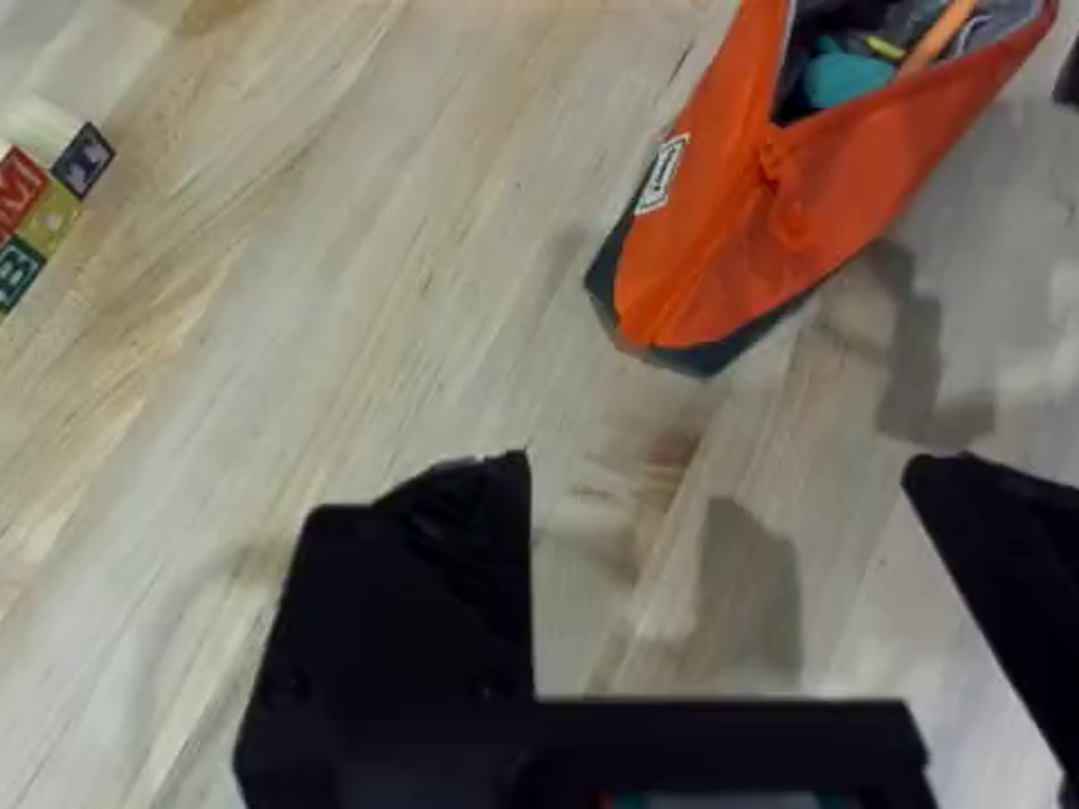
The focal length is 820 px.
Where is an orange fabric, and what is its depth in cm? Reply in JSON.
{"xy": [783, 194], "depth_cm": 30.6}
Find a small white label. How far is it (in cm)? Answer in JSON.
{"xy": [668, 156], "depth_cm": 36.1}
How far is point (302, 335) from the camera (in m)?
0.373
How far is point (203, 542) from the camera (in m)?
0.350
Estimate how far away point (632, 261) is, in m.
0.352
